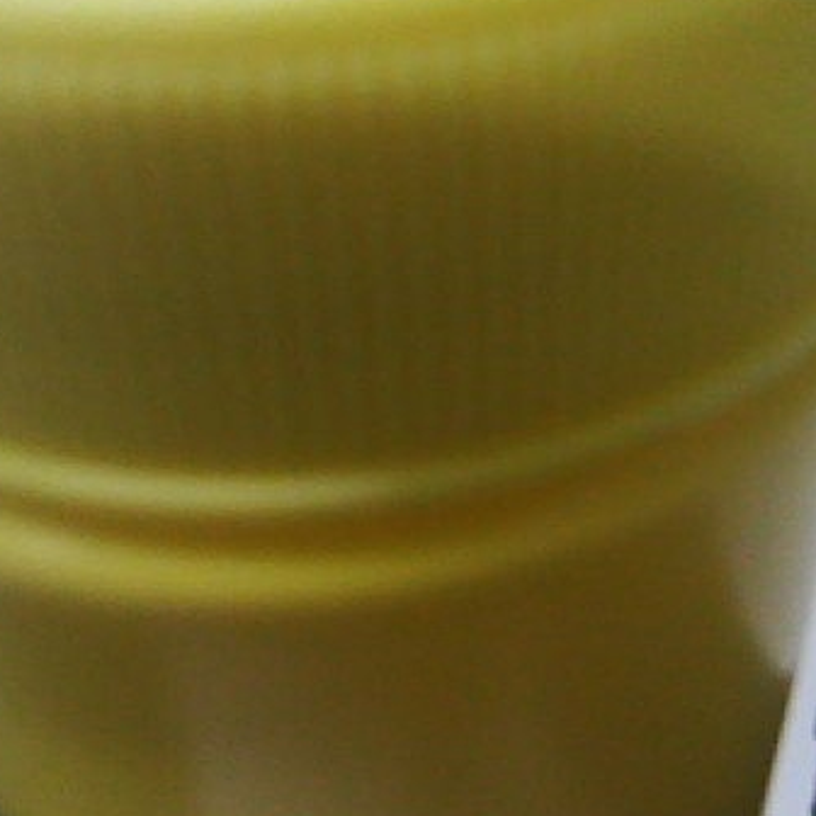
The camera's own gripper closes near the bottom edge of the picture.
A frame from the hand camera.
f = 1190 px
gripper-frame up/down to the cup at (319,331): Up: 0.05 meters
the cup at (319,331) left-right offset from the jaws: Left: 0.01 meters
